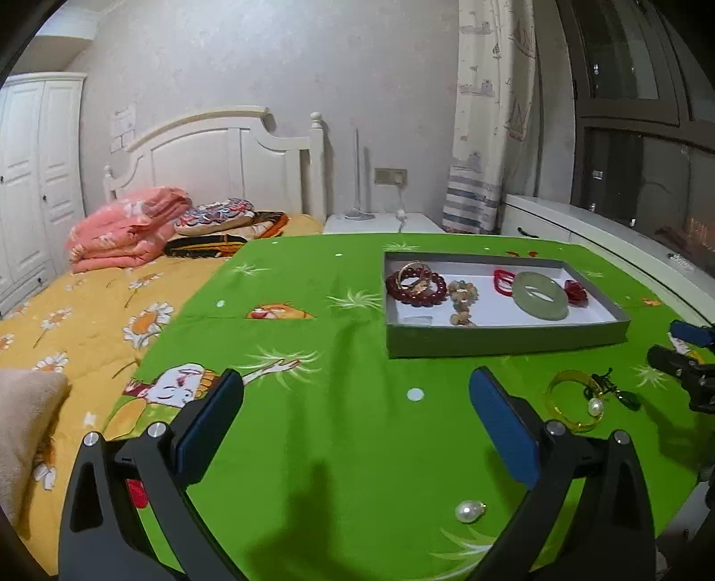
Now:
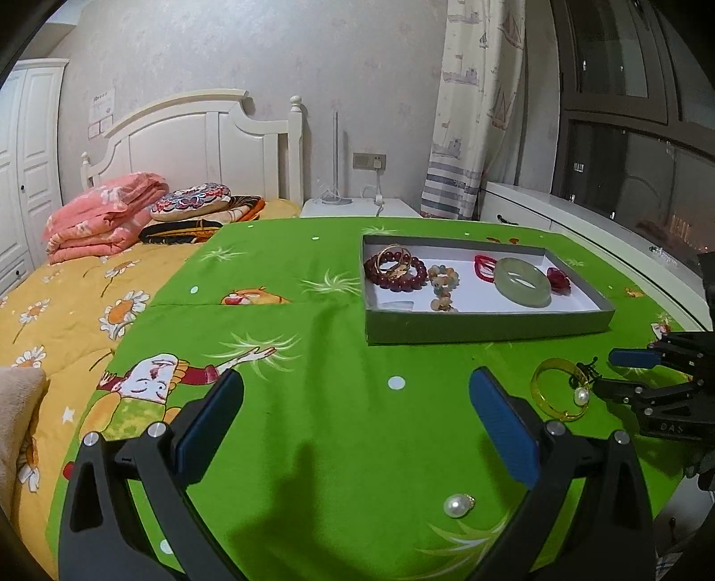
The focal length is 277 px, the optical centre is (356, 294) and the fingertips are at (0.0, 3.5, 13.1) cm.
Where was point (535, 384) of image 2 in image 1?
[549, 396]
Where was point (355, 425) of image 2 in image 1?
[373, 434]
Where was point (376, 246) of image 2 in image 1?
[398, 263]
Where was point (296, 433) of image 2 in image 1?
[316, 442]
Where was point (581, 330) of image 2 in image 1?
[596, 342]
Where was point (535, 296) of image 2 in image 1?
[552, 309]
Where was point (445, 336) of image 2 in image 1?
[463, 350]
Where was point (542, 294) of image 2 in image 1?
[559, 307]
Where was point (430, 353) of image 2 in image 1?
[448, 366]
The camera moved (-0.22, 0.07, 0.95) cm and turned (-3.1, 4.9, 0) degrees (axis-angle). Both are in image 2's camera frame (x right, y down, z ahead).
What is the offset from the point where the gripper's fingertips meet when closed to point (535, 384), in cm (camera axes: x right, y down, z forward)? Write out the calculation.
Match in image 1: (549, 396)
Lens distortion: too large to triangulate
Estimated depth ~ 17.2 cm
Right of the camera ~ 13.7 cm
Down from the camera ~ 7.0 cm
From the fingertips = (right, down, depth) - fingertips = (13.7, 7.0, 17.2) - (0.0, 3.5, 13.1) = (13.7, 3.5, 4.1) cm
Between the fingers? no
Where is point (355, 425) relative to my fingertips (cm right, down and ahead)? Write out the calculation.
Match in image 1: (373, 434)
Lens distortion: too large to triangulate
Estimated depth ~ 15.5 cm
Right of the camera ~ -0.1 cm
Down from the camera ~ 8.0 cm
From the fingertips = (right, down, depth) - fingertips = (-0.1, 8.0, 15.5) - (0.0, 3.5, 13.1) = (-0.1, 4.5, 2.4) cm
Between the fingers? no
